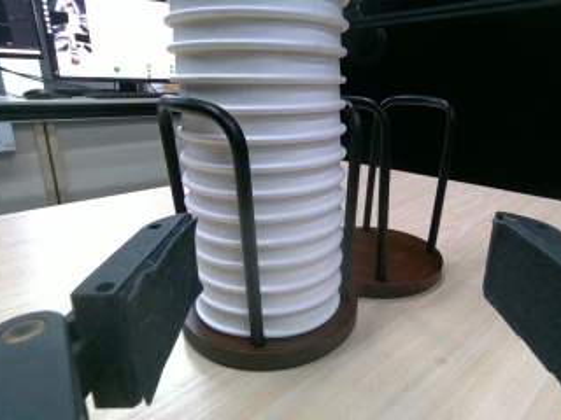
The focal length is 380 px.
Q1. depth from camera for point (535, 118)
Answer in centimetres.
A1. The depth is 72.9 cm.

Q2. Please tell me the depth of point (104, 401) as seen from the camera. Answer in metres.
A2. Its depth is about 0.071 m.

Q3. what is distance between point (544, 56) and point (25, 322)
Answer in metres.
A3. I'd say 0.900 m.

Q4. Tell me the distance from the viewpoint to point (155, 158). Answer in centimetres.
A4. Roughly 153.4 cm.

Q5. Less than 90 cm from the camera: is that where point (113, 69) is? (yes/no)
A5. no

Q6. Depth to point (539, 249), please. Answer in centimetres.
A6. It's roughly 7.7 cm from the lens.

